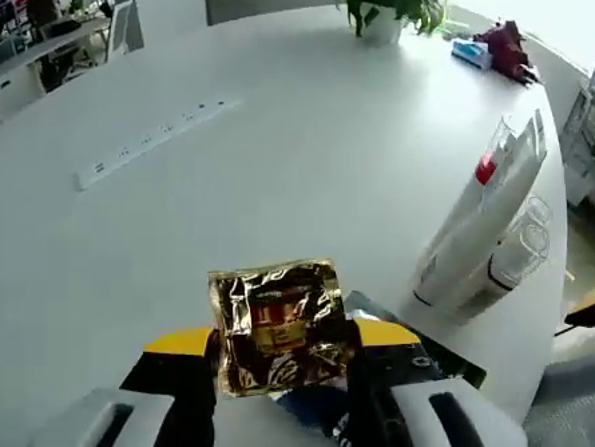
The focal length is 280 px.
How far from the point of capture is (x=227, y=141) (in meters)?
0.376

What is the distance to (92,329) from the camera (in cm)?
20.2

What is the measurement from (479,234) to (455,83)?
636 millimetres

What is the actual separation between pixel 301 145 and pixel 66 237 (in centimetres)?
33.3

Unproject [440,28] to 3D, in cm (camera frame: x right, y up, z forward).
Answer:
(71.5, 88.1, 97.9)

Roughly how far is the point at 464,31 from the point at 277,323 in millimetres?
1560

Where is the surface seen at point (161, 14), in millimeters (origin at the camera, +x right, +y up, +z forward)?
(-1211, 1901, 1838)

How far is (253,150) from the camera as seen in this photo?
14.28 inches

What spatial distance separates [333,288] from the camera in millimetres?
129

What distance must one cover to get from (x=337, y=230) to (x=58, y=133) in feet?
1.847

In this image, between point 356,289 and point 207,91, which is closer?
point 356,289

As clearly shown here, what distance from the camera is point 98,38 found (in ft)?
7.979

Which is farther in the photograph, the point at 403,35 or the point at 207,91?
the point at 403,35

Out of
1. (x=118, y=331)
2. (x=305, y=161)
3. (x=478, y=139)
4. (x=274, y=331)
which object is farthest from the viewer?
(x=478, y=139)

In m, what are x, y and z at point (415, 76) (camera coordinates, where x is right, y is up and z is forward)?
(0.291, 0.336, 0.567)

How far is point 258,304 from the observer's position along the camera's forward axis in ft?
0.398

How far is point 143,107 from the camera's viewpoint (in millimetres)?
440

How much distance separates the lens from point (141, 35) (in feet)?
6.053

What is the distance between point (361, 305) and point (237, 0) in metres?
3.388

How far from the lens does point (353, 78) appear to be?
52.8cm

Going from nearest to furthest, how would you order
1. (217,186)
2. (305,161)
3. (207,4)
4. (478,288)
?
(478,288), (217,186), (305,161), (207,4)

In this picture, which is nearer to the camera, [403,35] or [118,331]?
[118,331]

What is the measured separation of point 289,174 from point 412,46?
77.5 centimetres
